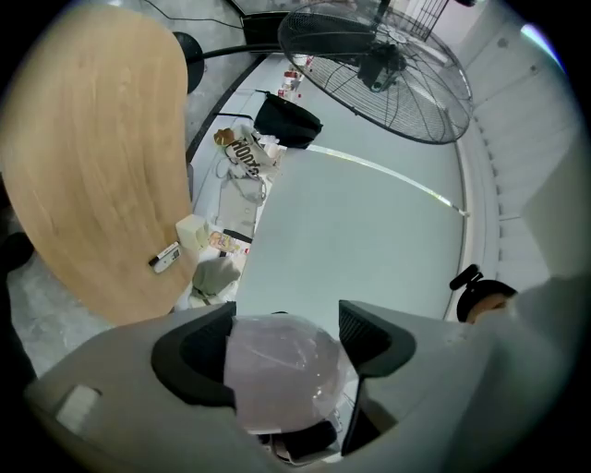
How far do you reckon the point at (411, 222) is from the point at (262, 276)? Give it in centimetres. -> 121.7 cm
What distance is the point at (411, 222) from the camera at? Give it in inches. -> 36.5 in
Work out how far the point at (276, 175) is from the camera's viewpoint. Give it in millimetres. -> 1009 mm
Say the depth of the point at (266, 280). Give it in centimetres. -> 89.5 cm
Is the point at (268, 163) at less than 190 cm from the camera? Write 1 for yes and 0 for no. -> 1
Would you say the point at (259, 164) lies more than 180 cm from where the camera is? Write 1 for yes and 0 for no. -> 0
